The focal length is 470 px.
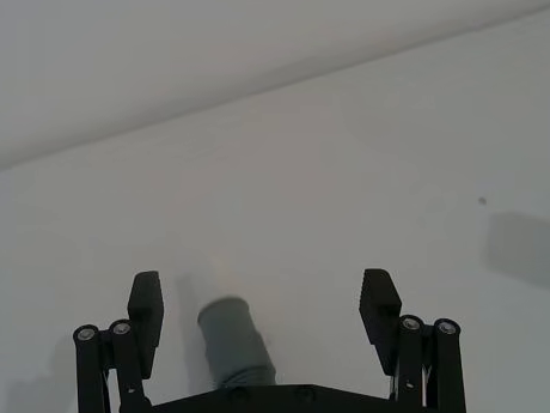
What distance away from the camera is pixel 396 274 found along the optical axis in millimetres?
259

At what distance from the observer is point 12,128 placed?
0.305 m

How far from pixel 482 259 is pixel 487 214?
3.8 cm

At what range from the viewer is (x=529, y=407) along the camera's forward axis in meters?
0.214

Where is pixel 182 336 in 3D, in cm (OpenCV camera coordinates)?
(-4.5, 6.4, 22.4)

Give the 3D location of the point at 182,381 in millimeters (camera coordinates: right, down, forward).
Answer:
(-43, 80, 210)

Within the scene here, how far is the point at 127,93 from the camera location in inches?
13.02

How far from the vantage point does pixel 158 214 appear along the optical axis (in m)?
0.280

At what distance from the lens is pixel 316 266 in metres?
0.259

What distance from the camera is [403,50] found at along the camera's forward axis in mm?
440

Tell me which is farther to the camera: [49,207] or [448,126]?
[448,126]

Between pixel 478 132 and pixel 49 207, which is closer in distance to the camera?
pixel 49 207

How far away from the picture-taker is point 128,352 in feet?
0.428

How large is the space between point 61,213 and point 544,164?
32.7cm

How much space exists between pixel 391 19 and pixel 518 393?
12.58 inches

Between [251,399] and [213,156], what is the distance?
232mm

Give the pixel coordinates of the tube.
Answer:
[236, 345]

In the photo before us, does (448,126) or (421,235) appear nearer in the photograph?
(421,235)
